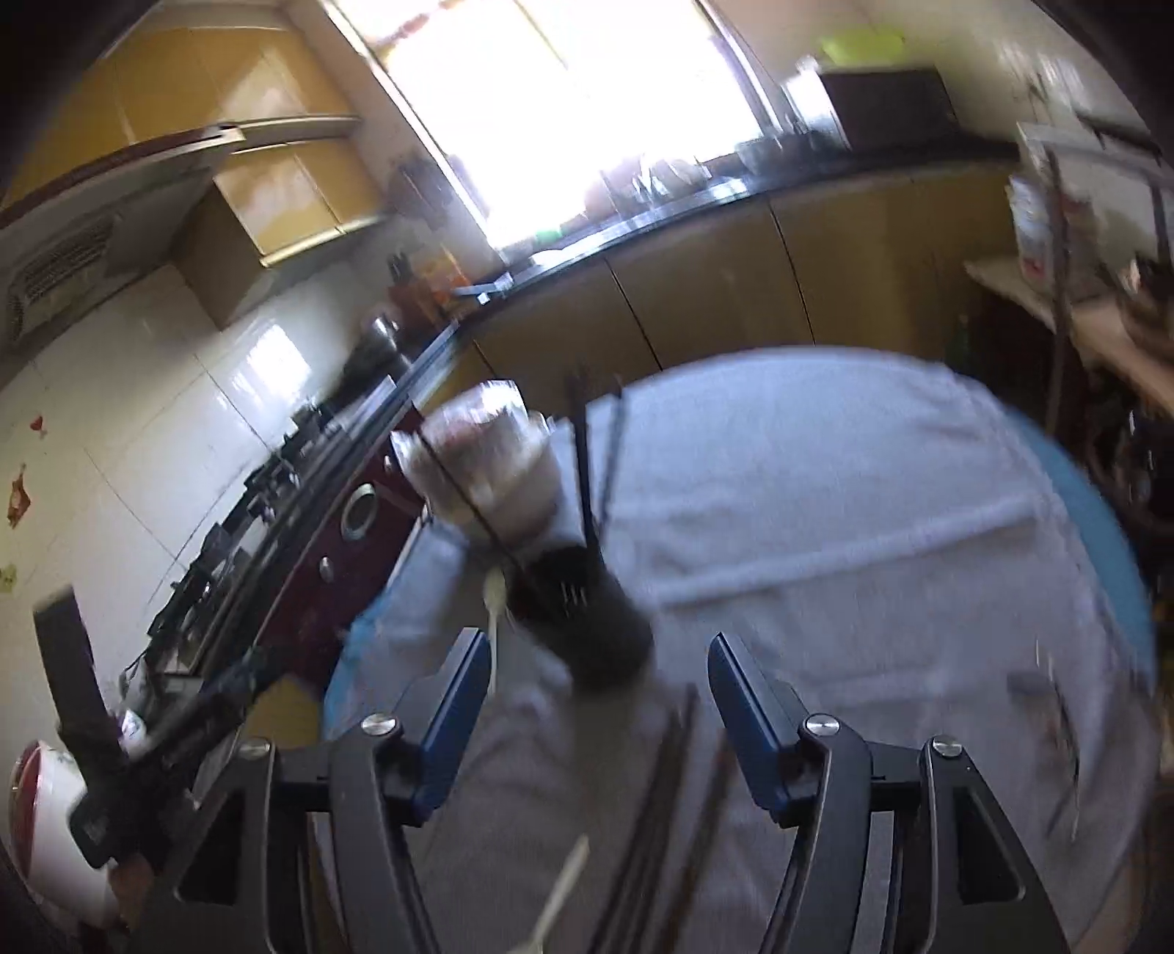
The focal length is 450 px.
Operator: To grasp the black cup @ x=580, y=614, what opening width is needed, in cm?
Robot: Something like 6.8cm.
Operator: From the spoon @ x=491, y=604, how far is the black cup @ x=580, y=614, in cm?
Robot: roughly 21.9cm
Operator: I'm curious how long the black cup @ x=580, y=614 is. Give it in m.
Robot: I'd say 0.120m.
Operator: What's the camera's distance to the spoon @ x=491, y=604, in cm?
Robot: I'd estimate 47.9cm.
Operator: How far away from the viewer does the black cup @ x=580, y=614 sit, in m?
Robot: It's about 0.288m away.
